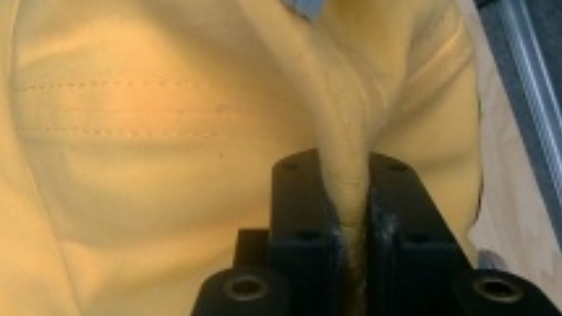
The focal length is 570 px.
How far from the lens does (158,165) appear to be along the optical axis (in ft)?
0.438

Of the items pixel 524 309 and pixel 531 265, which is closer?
pixel 524 309

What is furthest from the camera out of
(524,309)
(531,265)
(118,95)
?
(531,265)

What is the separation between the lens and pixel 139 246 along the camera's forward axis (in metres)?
0.143

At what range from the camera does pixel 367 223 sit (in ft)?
0.312

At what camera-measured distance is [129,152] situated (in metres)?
0.135

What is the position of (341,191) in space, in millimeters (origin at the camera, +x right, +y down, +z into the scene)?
(10, 6, 97)

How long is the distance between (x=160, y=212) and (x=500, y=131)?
0.446 meters

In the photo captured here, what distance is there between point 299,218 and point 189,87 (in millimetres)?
56

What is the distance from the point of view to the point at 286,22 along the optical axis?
95mm

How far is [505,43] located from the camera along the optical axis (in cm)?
131.6

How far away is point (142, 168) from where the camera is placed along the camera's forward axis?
13.5cm

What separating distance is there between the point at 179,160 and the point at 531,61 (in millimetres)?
1359

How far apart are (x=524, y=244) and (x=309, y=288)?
1.553 ft

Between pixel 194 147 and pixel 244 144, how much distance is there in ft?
0.039

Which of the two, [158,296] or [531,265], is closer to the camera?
[158,296]

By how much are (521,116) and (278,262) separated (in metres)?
1.328

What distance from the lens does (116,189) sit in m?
0.139

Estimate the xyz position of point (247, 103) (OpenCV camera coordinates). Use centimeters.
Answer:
(-0.7, -1.2, 12.5)

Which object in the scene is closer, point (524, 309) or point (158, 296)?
point (524, 309)

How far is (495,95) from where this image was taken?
1.719 feet

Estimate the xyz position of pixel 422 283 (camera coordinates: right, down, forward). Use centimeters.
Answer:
(1.9, 1.7, 7.8)

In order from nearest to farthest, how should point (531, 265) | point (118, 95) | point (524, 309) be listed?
1. point (524, 309)
2. point (118, 95)
3. point (531, 265)
